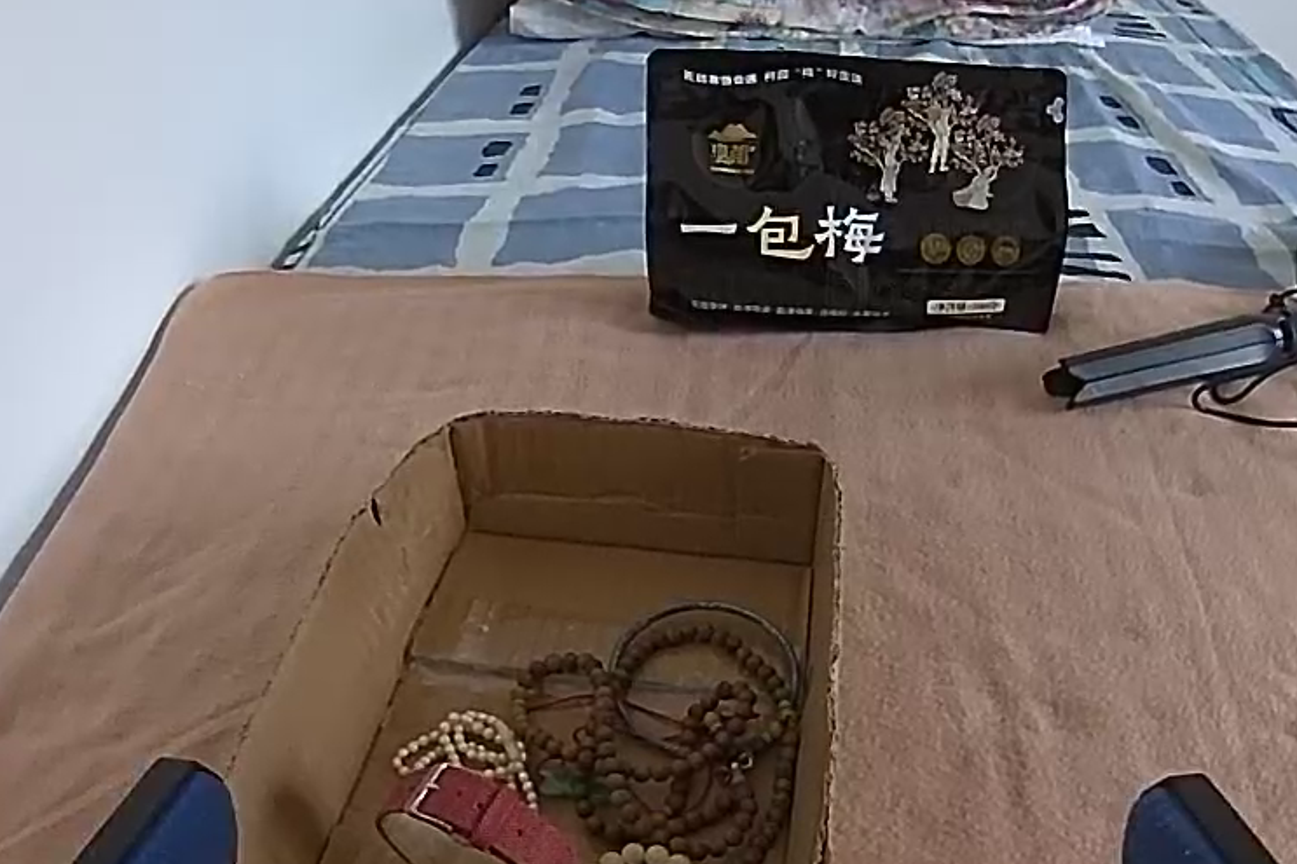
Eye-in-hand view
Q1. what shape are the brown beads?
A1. the brown beads are round.

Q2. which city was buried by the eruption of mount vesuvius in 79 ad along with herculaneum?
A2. it was the roman city of pompeii.

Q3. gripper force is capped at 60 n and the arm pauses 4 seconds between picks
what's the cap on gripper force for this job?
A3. 60 n

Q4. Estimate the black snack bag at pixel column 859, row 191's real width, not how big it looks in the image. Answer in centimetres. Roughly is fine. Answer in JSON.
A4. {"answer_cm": 15}

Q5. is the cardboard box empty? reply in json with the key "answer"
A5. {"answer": "no"}

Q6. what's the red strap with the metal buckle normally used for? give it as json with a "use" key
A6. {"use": "fastening around something and holding it in place"}

